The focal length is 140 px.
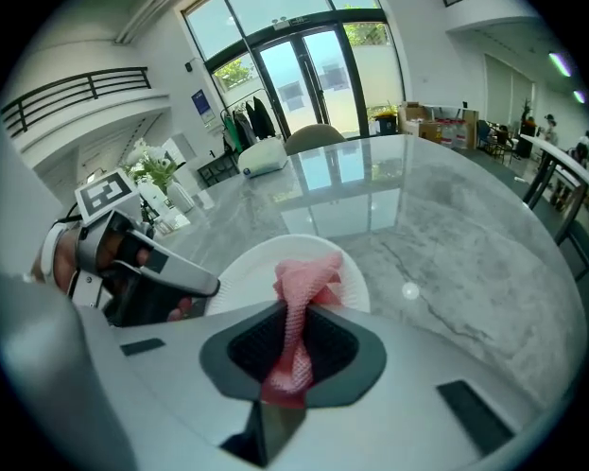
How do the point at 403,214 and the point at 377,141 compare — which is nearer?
the point at 403,214

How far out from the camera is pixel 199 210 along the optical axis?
1.345 feet

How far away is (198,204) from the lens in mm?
468

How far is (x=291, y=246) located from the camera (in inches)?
6.25

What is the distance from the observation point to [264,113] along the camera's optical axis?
1.910m

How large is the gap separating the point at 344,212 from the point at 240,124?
2.907 meters

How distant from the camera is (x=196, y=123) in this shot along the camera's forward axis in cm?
217.8

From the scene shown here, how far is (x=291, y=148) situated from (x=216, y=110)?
2.901m

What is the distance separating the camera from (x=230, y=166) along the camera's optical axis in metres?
2.817

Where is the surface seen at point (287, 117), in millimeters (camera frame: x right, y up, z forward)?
(-139, 2376, 2364)

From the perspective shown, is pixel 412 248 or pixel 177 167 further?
pixel 177 167

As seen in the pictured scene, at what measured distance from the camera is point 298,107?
2207 millimetres

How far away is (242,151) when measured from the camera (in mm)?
2436

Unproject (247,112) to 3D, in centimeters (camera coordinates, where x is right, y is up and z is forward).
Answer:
(-86.1, 221.8, 199.4)

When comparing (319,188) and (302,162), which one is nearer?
(319,188)

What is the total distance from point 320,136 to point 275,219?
1.851 ft

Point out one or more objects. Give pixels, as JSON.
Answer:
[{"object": "pink cloth", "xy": [301, 310]}, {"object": "plate", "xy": [242, 271]}]

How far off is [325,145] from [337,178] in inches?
16.57
